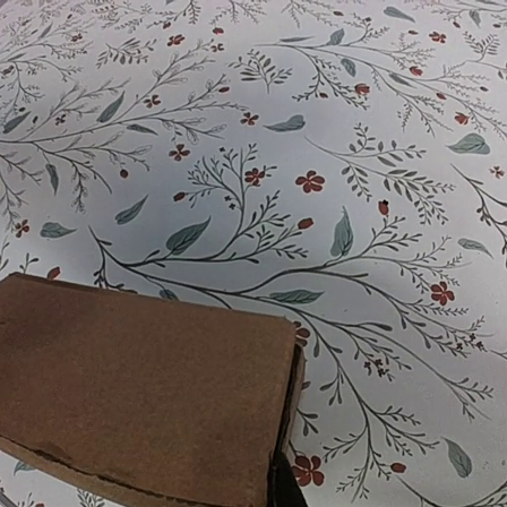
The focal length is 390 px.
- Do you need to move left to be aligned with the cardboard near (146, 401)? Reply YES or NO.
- YES.
